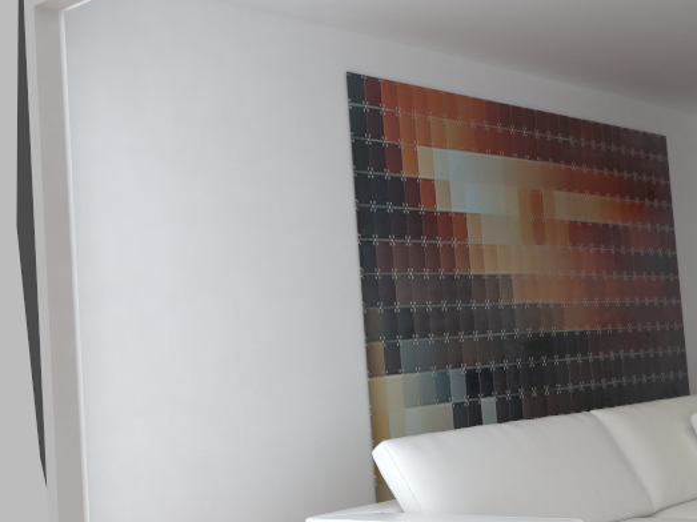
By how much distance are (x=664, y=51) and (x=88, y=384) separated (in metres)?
3.32

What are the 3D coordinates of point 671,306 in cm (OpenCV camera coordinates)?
(188, 27, 681)

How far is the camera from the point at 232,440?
432cm

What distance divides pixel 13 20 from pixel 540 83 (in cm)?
262

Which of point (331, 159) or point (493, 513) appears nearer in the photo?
point (493, 513)

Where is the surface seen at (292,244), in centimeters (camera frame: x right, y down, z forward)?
(-22, -7, 465)

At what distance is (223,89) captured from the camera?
4480 mm

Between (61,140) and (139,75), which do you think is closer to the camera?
(61,140)

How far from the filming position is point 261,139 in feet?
15.1

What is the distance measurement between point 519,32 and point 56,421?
2.76 metres

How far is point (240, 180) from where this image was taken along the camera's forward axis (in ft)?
14.7

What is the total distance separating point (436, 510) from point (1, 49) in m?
3.18

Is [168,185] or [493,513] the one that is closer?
[493,513]

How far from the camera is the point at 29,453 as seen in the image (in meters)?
5.47

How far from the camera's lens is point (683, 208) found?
7.08 metres

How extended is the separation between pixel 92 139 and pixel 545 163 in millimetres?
2730

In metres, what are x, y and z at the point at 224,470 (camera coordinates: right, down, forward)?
(-0.45, 0.76, 4.28)

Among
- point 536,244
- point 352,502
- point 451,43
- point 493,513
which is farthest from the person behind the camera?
point 536,244

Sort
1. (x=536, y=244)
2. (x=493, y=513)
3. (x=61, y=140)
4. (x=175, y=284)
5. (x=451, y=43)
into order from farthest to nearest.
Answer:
(x=536, y=244)
(x=451, y=43)
(x=175, y=284)
(x=493, y=513)
(x=61, y=140)

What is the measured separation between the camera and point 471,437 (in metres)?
4.19

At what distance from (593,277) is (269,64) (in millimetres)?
2396

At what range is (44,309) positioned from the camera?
3.79 meters

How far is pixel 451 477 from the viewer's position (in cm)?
394
